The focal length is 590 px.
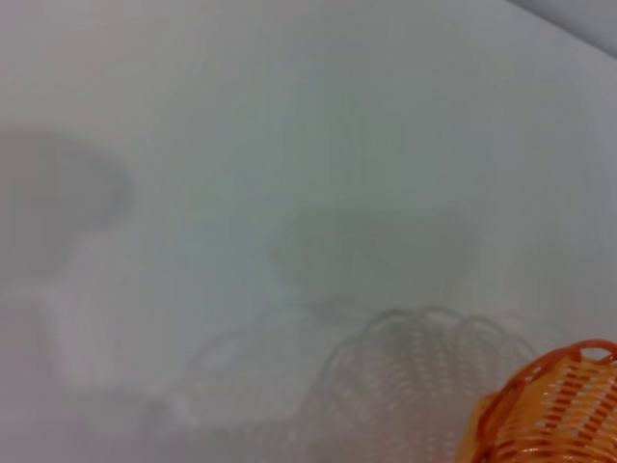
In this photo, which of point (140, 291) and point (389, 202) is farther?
point (389, 202)

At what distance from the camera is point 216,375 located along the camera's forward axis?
0.700 ft

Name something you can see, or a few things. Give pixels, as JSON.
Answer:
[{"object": "basket", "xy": [549, 409]}]

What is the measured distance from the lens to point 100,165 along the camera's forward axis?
0.686ft

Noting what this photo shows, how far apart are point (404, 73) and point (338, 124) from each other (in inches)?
2.40

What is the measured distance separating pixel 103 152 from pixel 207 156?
0.04m

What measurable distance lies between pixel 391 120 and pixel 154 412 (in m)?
0.18

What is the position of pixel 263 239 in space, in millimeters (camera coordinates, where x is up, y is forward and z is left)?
(-2, 239, 16)

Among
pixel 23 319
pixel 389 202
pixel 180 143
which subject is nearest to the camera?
pixel 23 319

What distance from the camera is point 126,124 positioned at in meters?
0.22

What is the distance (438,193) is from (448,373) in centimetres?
9.1

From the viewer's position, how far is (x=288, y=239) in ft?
0.81

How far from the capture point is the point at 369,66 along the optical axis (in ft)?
0.99

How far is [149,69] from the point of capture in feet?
0.75

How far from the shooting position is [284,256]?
0.796ft

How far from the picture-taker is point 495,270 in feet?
1.03

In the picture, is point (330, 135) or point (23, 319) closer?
point (23, 319)

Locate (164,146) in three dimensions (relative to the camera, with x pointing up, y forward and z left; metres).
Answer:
(0.034, 0.225, 0.053)
